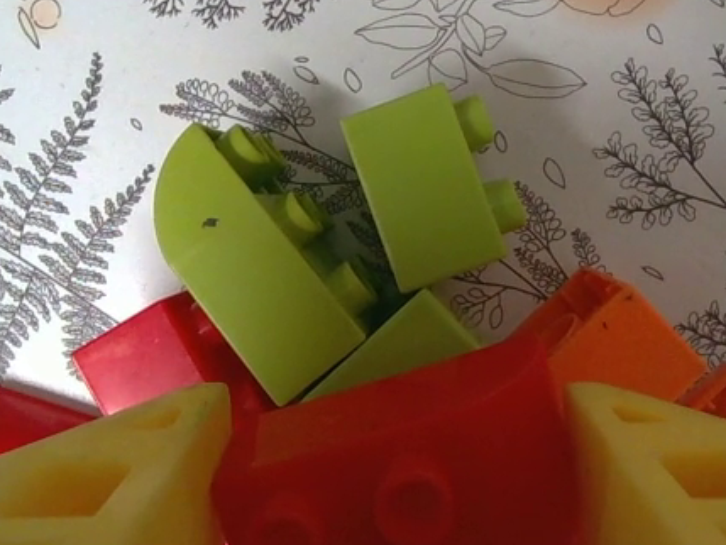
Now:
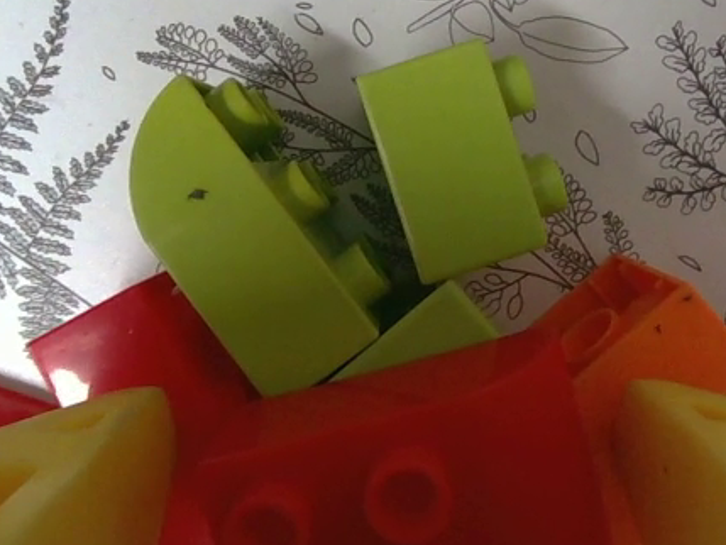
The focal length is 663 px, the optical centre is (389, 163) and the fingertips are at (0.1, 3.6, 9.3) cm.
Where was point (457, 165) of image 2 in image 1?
[427, 191]
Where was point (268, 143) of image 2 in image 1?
[272, 178]
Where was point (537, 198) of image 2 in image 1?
[497, 218]
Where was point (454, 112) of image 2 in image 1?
[422, 146]
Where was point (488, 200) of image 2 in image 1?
[454, 220]
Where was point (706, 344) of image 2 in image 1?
[648, 343]
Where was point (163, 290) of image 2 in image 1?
[184, 305]
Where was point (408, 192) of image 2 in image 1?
[386, 216]
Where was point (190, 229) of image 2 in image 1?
[205, 252]
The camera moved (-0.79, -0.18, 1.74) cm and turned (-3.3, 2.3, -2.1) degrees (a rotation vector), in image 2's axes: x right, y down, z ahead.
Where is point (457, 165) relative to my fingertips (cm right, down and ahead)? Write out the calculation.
In image 1: (427, 191)
Lens distortion: small
Without the rotation = (427, 191) rotated by (3.3, -2.3, 2.1) degrees = (400, 154)
Parallax in x = 400 - 457 = -57 px
Pixels from centre = 400 - 389 = 11 px
Depth = (focal length · move right - pixels from centre · move ahead) / parallax = (663 · (-0.79) - 11 · 1.74) / (-57) = (-523.77 - 19.14) / (-57) = -542.91 / (-57) = 9.5 cm
Right of the camera = (x - centre x) · depth / focal length = (457 - 389) · 9.5 / 663 = 1.0 cm
Down from the camera = (y - centre y) · depth / focal length = (165 - 163) · 9.5 / 663 = 0.0 cm
From the fingertips = (right, down, depth) - fingertips = (1.0, 0.0, 9.5) - (0.1, 3.6, 9.3) = (0.9, -3.6, 0.2) cm
Between the fingers? no
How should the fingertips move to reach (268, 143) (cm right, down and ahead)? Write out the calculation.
In image 1: (272, 178)
Lens distortion: small
Without the rotation = (272, 178) rotated by (3.3, -2.3, 2.1) degrees = (244, 135)
Parallax in x = 244 - 268 = -24 px
Pixels from centre = 244 - 389 = -145 px
Depth = (focal length · move right - pixels from centre · move ahead) / parallax = (663 · (-0.79) - (-145) · 1.74) / (-24) = (-523.77 - (-252.3)) / (-24) = -271.47 / (-24) = 11.3 cm
Right of the camera = (x - centre x) · depth / focal length = (268 - 389) · 11.3 / 663 = -2.1 cm
Down from the camera = (y - centre y) · depth / focal length = (143 - 163) · 11.3 / 663 = -0.3 cm
From the fingertips = (right, down, depth) - fingertips = (-2.1, -0.3, 11.3) - (0.1, 3.6, 9.3) = (-2.2, -3.9, 2.0) cm
Between the fingers? no
